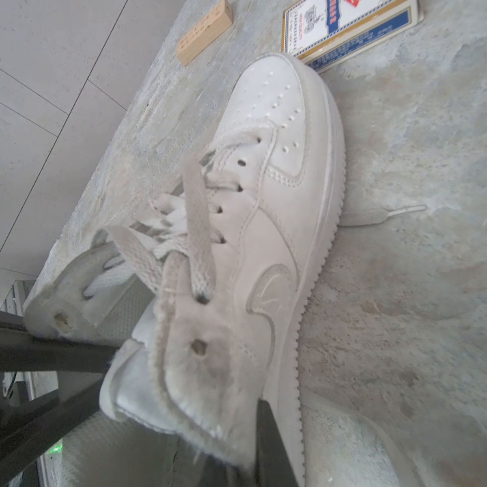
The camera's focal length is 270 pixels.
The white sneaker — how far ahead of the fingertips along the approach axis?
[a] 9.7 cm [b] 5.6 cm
b
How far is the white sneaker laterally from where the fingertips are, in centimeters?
0.2 cm to the left
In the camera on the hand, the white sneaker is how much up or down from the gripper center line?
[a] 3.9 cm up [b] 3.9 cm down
a
